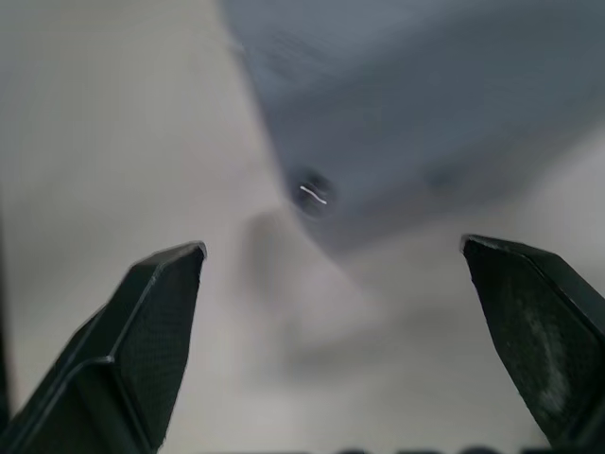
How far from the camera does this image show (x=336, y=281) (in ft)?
0.394

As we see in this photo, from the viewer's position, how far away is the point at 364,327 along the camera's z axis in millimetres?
112

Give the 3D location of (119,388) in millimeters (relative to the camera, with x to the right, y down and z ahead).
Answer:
(-30, 27, 59)

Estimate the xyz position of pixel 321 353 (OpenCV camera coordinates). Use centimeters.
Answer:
(0.6, 4.0, 11.4)

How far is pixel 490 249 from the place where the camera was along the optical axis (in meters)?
0.086

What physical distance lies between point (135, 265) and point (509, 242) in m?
0.085

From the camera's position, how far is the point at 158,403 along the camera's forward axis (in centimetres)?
7.0

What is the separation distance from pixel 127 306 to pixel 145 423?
0.069 feet

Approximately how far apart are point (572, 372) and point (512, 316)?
0.052 ft

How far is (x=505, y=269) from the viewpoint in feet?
0.261

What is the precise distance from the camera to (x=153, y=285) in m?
0.069

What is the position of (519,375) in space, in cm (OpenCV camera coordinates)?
(4.6, 3.2, 7.8)

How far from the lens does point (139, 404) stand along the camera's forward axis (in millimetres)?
63

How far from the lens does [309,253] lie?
4.94 inches

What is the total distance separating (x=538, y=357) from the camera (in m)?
0.071

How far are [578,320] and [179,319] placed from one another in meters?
0.077
